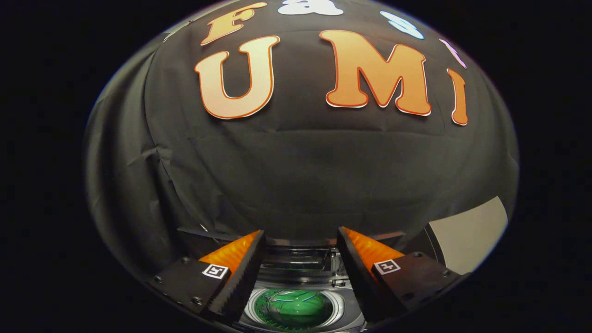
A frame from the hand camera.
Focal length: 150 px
The range from the camera to the surface at 320,181 is 51.5 cm.
Of the surface at 267,202 and the surface at 231,216, the more remote from the camera is the surface at 231,216.
The surface at 311,173 sits 50.2 cm from the camera.
Relative to the camera, the surface at 199,198 sits at a depth of 58.2 cm.
The surface at 285,186 is at a depth of 54.5 cm.
The camera depth at the surface at 350,179 is 49.6 cm.
